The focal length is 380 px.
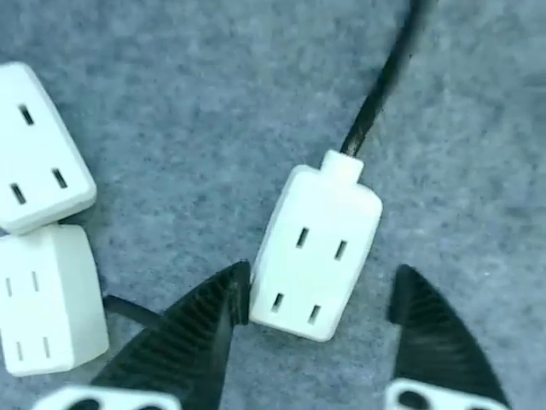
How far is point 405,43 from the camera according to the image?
0.359 feet

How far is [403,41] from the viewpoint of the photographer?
109 millimetres

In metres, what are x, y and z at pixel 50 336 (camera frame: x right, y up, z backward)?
(-0.074, -0.042, -0.123)

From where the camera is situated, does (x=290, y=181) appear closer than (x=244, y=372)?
Yes

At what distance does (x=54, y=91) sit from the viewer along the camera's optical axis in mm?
129

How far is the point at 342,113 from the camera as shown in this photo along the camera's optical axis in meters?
0.12

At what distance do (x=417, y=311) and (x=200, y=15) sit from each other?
0.346ft

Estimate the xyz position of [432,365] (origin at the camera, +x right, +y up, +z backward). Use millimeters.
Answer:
(34, -36, -87)

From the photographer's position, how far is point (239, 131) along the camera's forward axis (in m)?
0.12

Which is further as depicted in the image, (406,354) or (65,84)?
(65,84)

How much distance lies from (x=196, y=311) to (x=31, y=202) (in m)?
0.06

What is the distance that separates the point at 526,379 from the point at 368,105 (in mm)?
103

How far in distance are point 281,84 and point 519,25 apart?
0.07m

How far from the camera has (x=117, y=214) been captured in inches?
5.35

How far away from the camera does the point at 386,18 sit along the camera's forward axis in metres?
0.11

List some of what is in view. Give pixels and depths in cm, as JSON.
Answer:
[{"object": "white outlet socket", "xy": [315, 251], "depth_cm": 10.7}]

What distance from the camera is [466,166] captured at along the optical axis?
11.4 cm

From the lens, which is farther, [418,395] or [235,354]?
[235,354]
